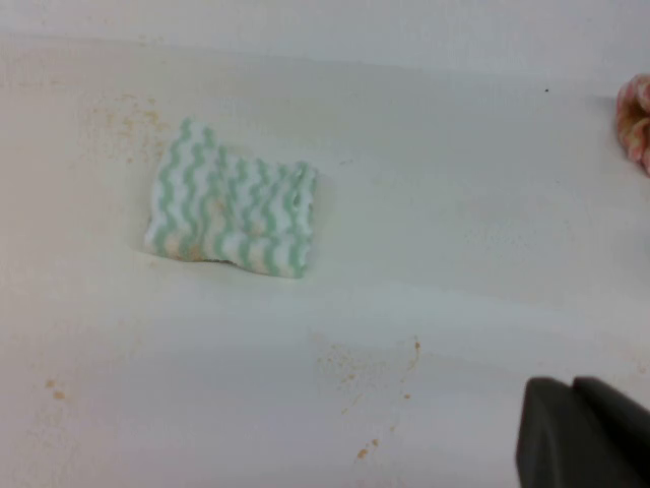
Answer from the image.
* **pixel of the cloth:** (233, 214)
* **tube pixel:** not in the image
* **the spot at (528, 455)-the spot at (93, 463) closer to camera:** the spot at (528, 455)
